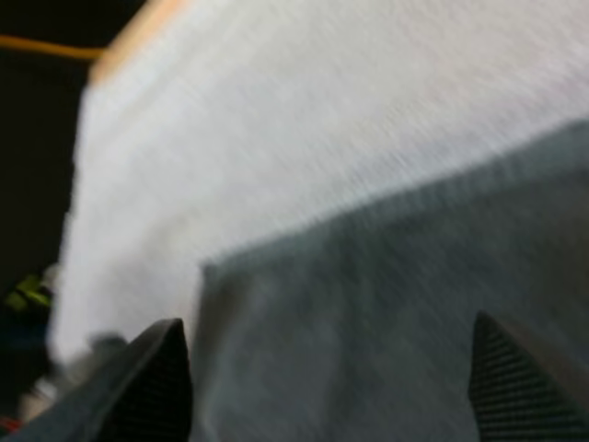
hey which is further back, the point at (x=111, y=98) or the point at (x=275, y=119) The more distant is the point at (x=111, y=98).
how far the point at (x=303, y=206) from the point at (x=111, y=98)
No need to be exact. Approximately 423 millimetres.
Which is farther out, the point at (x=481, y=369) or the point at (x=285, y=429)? Farther: the point at (x=285, y=429)
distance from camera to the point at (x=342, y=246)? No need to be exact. That's 315 millimetres.
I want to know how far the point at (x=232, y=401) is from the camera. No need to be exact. About 374 millimetres from the camera.
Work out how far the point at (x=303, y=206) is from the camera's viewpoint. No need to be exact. About 351 millimetres from the camera.
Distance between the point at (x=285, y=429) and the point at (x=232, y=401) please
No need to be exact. It's about 59 millimetres.
